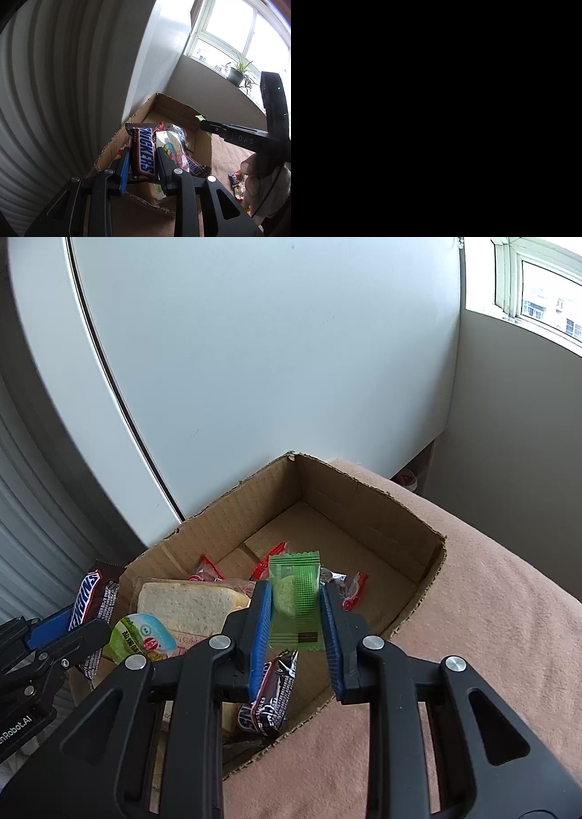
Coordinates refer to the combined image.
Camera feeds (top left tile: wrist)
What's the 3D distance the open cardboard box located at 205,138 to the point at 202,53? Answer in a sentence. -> The Euclidean distance from the open cardboard box located at 205,138 to the point at 202,53 measures 138 cm.
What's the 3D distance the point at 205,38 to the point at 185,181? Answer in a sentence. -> The Euclidean distance from the point at 205,38 to the point at 185,181 measures 154 cm.
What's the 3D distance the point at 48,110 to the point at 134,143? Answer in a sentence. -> The Euclidean distance from the point at 48,110 to the point at 134,143 measures 19 cm.
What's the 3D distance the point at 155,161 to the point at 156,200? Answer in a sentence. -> The Euclidean distance from the point at 155,161 to the point at 156,200 measures 8 cm.
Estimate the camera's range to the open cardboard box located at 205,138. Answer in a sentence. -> Seen from the camera, the open cardboard box located at 205,138 lies at a depth of 24 cm.
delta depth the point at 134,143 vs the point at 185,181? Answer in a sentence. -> With the point at 185,181 set to zero depth, the point at 134,143 sits at 5 cm.
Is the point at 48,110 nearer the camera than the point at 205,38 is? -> yes
